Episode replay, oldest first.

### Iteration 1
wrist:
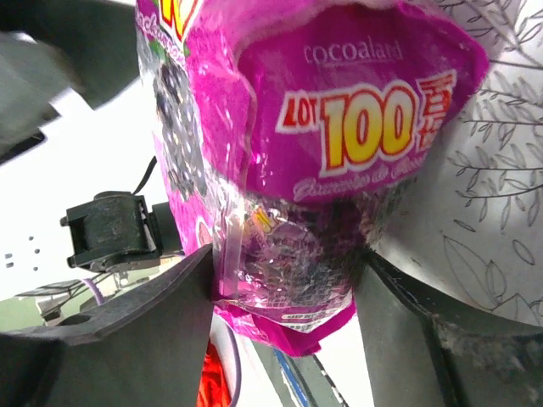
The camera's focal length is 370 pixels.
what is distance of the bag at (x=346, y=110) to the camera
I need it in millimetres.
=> 84
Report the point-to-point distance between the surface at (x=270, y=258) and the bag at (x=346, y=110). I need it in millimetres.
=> 49
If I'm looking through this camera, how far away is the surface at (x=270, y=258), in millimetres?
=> 110

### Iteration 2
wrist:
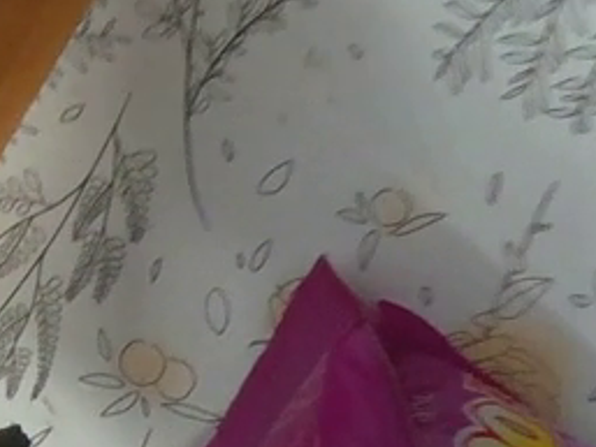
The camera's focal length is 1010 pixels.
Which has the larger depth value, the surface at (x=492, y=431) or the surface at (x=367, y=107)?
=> surface at (x=367, y=107)
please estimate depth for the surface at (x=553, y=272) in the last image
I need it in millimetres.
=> 192

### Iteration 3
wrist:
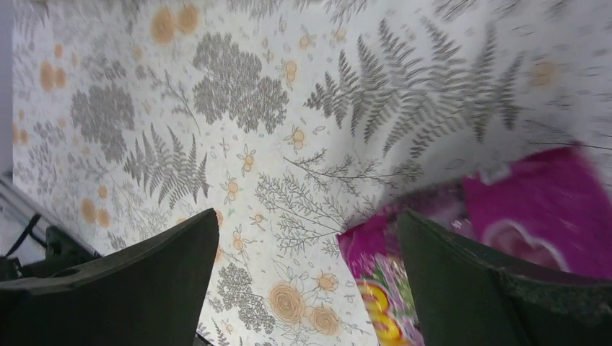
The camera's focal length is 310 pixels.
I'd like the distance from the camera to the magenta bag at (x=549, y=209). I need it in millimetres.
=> 140
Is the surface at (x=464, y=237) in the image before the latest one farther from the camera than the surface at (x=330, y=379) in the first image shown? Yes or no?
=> No.
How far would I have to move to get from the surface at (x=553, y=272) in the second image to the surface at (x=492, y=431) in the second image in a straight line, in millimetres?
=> 50
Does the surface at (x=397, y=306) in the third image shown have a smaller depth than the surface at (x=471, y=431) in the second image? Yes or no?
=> No.
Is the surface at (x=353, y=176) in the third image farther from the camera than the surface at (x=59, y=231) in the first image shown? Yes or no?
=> No.
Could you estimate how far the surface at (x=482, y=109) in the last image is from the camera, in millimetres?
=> 207
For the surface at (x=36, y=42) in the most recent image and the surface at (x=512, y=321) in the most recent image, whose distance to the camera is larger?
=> surface at (x=36, y=42) in the most recent image
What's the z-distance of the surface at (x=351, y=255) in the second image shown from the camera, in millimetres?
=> 201
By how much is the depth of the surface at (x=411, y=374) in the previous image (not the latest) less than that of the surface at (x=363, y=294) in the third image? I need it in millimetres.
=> 29
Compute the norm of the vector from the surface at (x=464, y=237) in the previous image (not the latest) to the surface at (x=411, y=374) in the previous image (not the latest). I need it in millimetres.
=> 39
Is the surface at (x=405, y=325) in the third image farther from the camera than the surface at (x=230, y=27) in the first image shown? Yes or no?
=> Yes.
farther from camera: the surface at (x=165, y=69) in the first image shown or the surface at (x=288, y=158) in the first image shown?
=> surface at (x=165, y=69) in the first image shown
